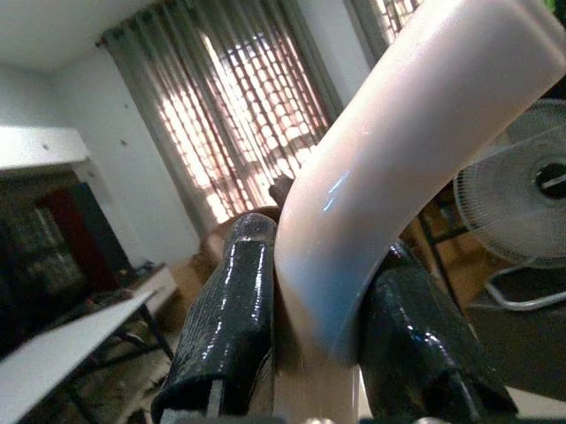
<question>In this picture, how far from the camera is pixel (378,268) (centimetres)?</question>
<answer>roughly 6.6 centimetres</answer>
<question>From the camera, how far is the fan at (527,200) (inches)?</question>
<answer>roughly 35.7 inches</answer>
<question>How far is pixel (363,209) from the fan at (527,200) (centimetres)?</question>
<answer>roughly 103.9 centimetres</answer>
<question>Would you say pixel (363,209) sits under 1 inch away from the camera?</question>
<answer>no</answer>
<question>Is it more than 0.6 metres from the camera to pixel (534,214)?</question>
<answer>yes</answer>
